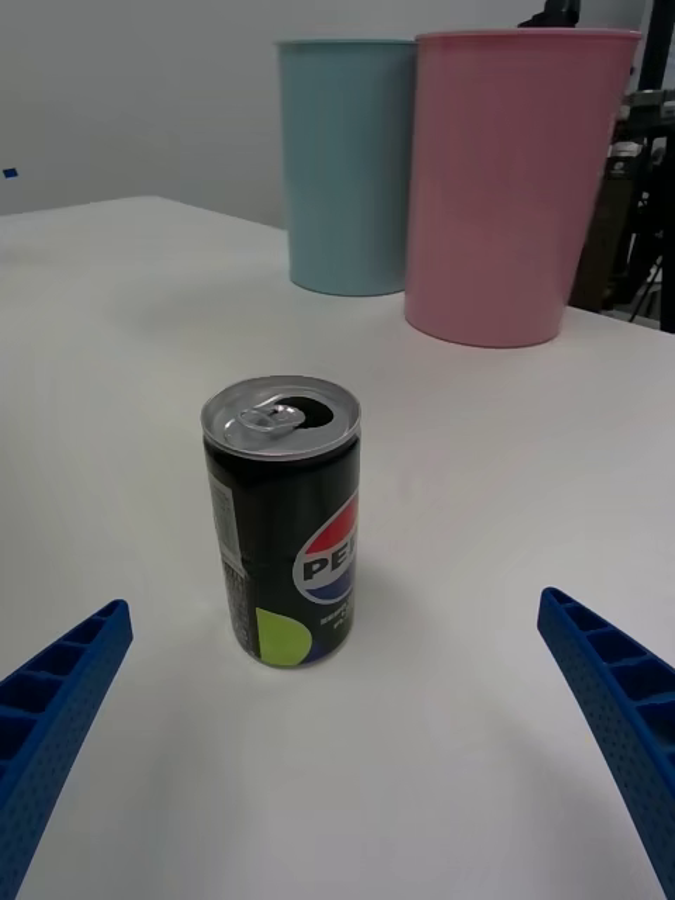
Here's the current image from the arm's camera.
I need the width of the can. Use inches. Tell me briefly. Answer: Around 1.9 inches across.
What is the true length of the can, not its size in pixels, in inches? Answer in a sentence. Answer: It comes to about 4.4 inches.
